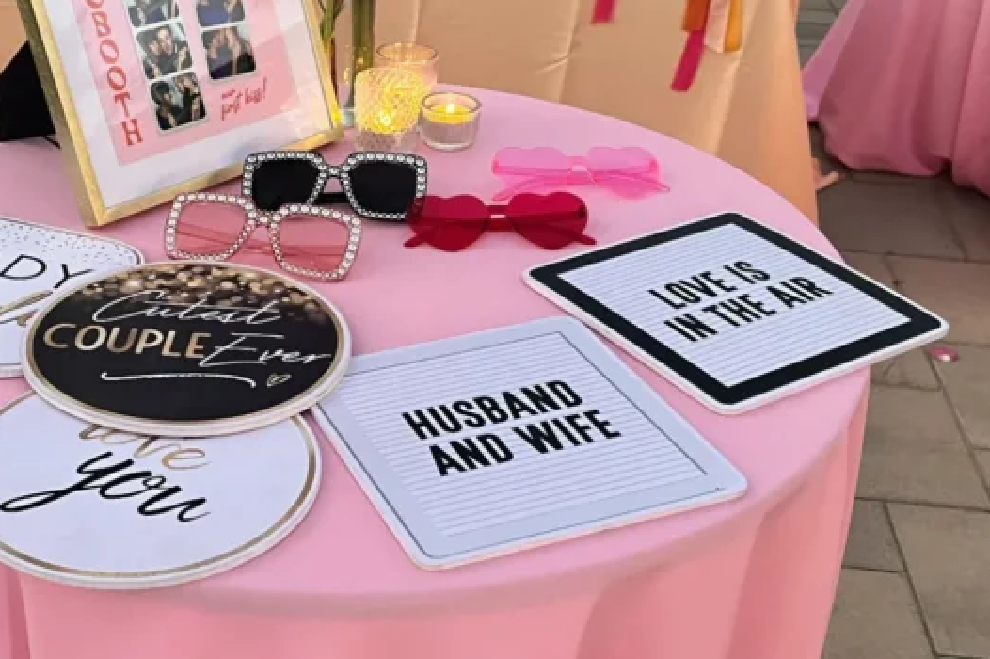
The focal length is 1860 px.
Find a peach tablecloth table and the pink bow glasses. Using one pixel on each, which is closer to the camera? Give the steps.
Peach tablecloth table: pixel (435, 8), depth ≈ 266.1 cm
Pink bow glasses: pixel (576, 172), depth ≈ 152.8 cm
Comparison: 152.8 < 266.1
Closer to the camera: pink bow glasses
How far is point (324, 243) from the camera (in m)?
1.379
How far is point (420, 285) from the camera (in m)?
1.370
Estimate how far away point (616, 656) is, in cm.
117.1
